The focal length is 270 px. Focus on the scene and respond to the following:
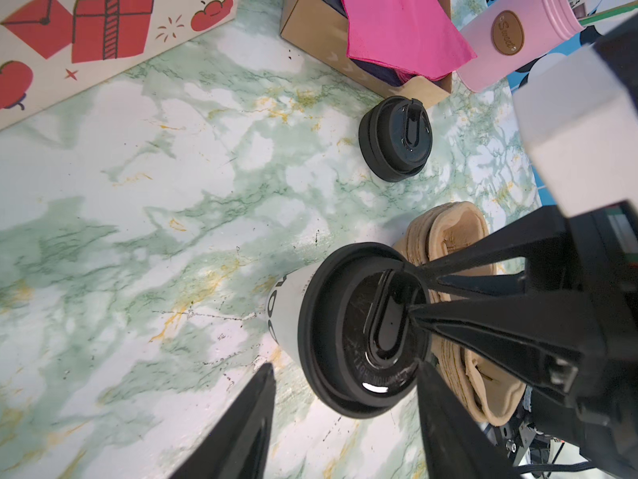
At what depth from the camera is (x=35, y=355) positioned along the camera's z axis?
6.93 inches

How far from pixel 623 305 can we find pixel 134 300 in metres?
0.255

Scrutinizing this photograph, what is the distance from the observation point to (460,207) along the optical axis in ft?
0.849

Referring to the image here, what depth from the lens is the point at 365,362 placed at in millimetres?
132

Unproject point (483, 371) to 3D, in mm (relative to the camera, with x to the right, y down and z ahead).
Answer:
(194, 144, 306)

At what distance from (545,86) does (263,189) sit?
0.212m

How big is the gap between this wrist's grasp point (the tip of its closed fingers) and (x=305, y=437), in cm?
18.6

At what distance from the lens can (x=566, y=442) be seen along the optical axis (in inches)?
14.08

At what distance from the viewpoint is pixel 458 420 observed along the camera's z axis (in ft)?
0.220

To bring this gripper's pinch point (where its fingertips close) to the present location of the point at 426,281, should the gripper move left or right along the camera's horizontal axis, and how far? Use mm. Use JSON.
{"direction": "right", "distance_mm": 56}

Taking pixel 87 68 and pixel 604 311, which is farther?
pixel 87 68

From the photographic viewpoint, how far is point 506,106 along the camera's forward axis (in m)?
0.499

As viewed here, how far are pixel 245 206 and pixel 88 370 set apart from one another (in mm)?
139

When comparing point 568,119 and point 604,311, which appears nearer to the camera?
point 568,119

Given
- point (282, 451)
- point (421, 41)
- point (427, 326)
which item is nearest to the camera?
point (427, 326)

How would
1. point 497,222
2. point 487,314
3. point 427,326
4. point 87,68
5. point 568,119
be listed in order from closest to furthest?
point 568,119 < point 487,314 < point 427,326 < point 87,68 < point 497,222

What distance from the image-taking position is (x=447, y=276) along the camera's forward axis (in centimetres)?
15.8

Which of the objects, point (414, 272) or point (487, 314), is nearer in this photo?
point (487, 314)

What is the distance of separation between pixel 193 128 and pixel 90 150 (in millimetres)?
66

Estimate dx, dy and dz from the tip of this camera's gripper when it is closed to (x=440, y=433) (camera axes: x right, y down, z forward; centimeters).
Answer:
(2.4, 0.5, -2.4)

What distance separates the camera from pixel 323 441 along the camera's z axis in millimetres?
251

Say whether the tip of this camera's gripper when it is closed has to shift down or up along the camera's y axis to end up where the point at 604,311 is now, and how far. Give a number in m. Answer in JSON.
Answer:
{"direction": "up", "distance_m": 0.021}

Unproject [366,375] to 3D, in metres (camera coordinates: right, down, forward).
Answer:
(0.024, 0.061, 0.132)

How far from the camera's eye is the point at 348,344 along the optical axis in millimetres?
129

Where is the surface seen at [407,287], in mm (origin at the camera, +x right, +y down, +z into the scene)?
(50, 25, 146)

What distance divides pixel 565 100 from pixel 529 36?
1.429 feet

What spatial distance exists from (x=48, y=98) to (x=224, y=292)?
0.160 meters
